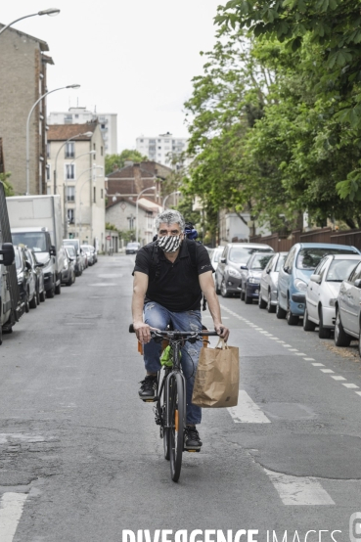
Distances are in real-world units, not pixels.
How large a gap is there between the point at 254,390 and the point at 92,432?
10.9 feet

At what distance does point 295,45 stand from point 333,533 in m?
9.42

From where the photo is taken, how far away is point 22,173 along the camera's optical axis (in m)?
73.4

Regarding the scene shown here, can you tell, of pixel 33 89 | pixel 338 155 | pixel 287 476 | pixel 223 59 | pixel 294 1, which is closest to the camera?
pixel 287 476

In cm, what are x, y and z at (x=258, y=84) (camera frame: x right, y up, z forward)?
(362, 861, 5024)

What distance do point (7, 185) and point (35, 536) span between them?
45858 mm

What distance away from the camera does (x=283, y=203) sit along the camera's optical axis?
150 ft

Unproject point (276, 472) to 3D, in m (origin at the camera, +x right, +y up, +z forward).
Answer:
(0.64, -1.35, 7.31)

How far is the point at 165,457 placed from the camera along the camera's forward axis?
25.2 feet

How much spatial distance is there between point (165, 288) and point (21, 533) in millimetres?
2535

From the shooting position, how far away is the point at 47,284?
33.6m

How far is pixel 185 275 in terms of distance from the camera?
7746 millimetres

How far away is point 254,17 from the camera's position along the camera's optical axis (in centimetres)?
1363

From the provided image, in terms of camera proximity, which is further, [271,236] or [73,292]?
[271,236]

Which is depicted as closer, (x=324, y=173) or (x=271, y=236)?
(x=324, y=173)

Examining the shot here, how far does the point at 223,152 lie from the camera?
5135 centimetres

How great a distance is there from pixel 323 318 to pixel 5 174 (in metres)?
37.6

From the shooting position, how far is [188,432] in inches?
292

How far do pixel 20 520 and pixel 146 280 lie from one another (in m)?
2.22

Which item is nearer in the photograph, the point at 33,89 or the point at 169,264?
the point at 169,264

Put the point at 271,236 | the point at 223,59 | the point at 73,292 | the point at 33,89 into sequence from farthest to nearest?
the point at 33,89 > the point at 271,236 > the point at 223,59 > the point at 73,292

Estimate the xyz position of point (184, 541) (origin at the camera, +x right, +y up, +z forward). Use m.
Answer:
(0.02, -1.36, 5.46)

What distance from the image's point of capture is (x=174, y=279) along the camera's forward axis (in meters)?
7.74
